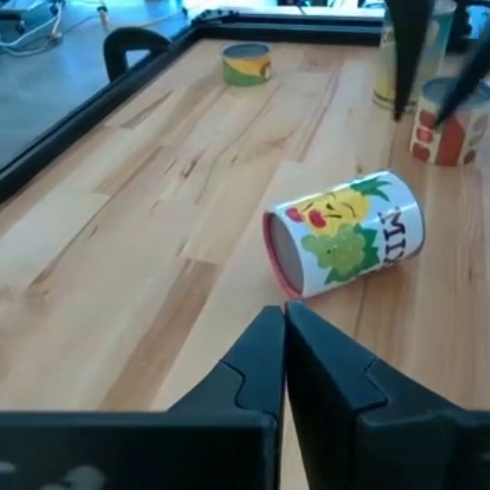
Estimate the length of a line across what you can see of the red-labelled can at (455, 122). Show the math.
Actual size ≈ 5.8 cm
Edges: (415, 114), (485, 129)
Apparent size = √((485 − 415)² + (129 − 114)²) = 72 px
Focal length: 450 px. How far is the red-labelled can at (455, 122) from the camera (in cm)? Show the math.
Distance = focal length × actual size ÷ apparent size = 450 × 5.8 ÷ 72 = 36.2 cm
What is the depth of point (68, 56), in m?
3.23
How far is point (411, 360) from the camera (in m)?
0.26
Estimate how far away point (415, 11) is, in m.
0.22
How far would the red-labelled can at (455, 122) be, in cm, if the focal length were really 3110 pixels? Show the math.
Distance = focal length × actual size ÷ apparent size = 3110 × 5.8 ÷ 72 = 250.5 cm
